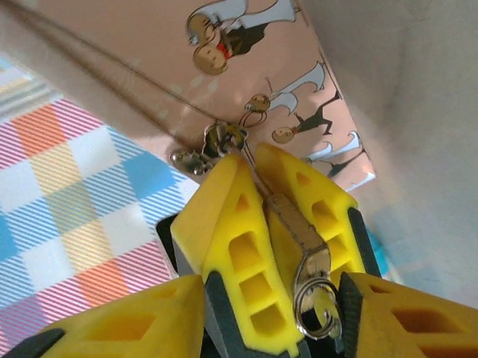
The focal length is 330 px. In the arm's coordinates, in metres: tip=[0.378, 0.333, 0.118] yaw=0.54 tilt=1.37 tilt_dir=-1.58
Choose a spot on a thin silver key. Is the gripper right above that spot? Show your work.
Thin silver key: at (312, 268)
Where the gripper would land: (305, 278)
Error right in the image ≈ -0.002 m
Error up in the image ≈ -0.003 m
Image right, in the arm's axes = (cos(yaw), sin(yaw)) = (cos(0.54), sin(0.54)) = (0.858, 0.514)
Image up, in the arm's axes = (-sin(yaw), cos(yaw)) = (-0.514, 0.858)
Move = error right * image right + error up * image up = -0.002 * (0.858, 0.514) + (-0.003) * (-0.514, 0.858) = (0.000, -0.004) m
Goal = tip + move = (0.378, 0.333) + (0.000, -0.004) = (0.378, 0.329) m
Distance to move = sqrt(0.000^2 + (-0.004)^2) = 0.004 m
Lined up (within 0.02 m)? 0.004 < 0.02, so yes
